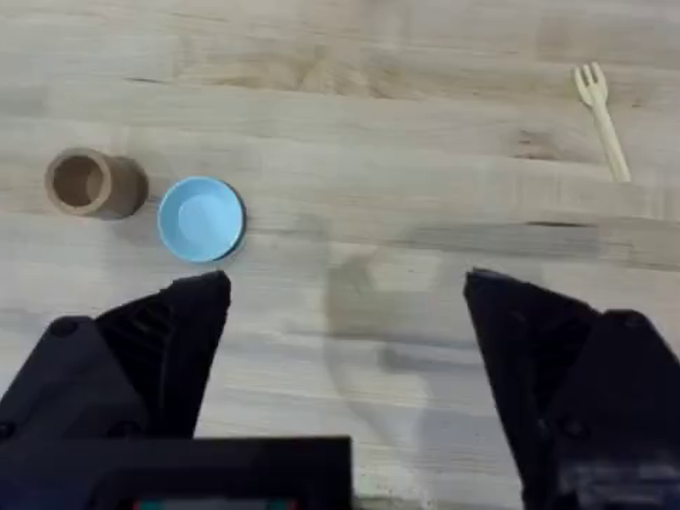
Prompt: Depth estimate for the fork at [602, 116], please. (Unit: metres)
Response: 0.469 metres

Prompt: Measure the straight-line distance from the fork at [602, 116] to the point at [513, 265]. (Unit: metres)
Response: 0.158 metres

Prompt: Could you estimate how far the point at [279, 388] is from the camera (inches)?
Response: 19.0 inches

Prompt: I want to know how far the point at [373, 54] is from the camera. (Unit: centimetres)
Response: 48.1 centimetres

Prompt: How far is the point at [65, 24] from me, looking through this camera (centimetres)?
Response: 49.3 centimetres

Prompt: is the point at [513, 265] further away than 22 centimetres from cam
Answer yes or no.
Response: yes

